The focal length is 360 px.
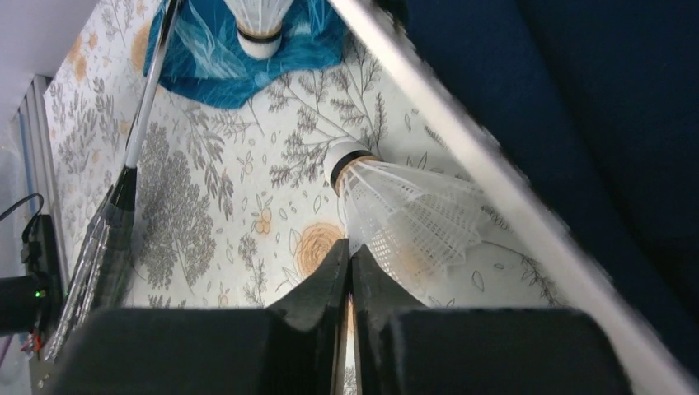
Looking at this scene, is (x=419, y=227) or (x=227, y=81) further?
(x=227, y=81)

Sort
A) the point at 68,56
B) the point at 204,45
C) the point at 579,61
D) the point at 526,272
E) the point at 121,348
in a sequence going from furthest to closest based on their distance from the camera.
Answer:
the point at 68,56
the point at 204,45
the point at 526,272
the point at 579,61
the point at 121,348

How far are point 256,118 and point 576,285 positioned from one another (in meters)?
0.215

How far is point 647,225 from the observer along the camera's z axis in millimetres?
65

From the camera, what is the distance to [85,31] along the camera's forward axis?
15.89 inches

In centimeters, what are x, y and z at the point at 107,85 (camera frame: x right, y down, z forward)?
(-25.5, -12.0, 36.6)

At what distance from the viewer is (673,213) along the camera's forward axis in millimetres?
63

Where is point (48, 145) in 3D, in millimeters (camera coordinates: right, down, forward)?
(-386, -72, 446)

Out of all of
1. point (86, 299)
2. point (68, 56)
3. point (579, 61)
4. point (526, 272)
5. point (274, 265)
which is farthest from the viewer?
point (68, 56)

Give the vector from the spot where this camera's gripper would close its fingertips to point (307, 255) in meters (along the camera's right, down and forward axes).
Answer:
(-0.026, 0.014, 0.061)

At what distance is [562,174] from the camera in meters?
0.076

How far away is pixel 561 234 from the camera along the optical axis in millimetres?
70

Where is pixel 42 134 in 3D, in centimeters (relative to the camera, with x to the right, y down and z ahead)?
(-40.5, -8.8, 45.9)

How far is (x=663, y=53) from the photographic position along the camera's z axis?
0.224 ft

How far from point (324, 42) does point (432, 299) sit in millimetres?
149

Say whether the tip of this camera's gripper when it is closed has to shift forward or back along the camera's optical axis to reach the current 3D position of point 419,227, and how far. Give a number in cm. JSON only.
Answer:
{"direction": "forward", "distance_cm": 2.3}

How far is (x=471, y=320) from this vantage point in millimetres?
33

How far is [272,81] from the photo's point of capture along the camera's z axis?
0.233m

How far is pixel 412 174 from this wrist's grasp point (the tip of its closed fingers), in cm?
4.5

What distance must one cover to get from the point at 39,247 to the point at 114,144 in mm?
186

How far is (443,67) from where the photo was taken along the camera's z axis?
93mm

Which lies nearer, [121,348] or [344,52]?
[121,348]

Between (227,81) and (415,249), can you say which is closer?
(415,249)

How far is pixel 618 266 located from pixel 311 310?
0.203 feet

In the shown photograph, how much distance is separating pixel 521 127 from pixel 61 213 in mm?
505

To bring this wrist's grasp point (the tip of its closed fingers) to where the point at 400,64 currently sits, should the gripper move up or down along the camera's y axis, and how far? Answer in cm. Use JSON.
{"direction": "up", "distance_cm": 5.3}

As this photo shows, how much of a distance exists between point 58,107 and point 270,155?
380 mm
